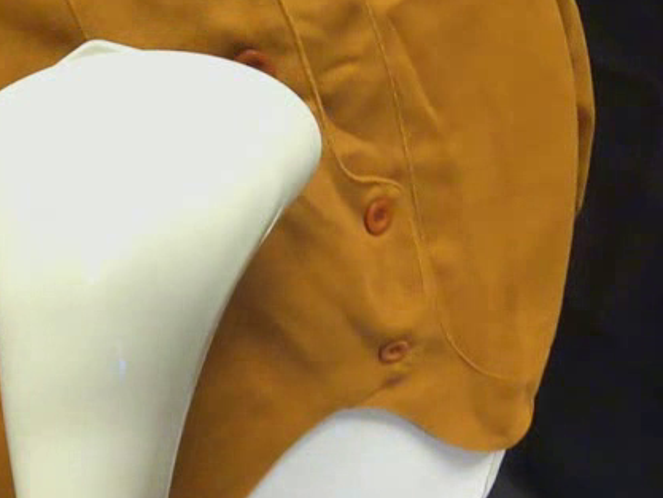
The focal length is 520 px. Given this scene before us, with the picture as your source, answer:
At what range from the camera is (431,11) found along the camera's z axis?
186 millimetres

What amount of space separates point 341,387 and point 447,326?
6.4 centimetres

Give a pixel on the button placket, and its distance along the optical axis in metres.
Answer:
(377, 213), 0.213 metres

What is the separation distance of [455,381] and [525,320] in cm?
5.5

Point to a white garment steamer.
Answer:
(113, 272)

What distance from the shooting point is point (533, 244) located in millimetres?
253

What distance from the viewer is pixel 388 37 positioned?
0.186m

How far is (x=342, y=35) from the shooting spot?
0.575ft

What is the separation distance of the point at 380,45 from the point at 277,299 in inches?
4.73

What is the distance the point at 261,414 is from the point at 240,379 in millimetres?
29

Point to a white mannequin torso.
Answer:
(368,487)

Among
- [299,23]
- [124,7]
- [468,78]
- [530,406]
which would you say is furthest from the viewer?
[530,406]

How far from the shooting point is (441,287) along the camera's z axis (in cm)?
24.6

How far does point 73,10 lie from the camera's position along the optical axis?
0.428 ft

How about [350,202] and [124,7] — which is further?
[350,202]

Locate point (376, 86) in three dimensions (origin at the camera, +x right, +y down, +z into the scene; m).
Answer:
(0.022, -0.068, 0.190)

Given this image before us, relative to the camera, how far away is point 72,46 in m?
0.135

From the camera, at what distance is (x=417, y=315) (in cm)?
24.5

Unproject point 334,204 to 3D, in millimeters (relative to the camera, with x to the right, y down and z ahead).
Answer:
(2, -19, 201)
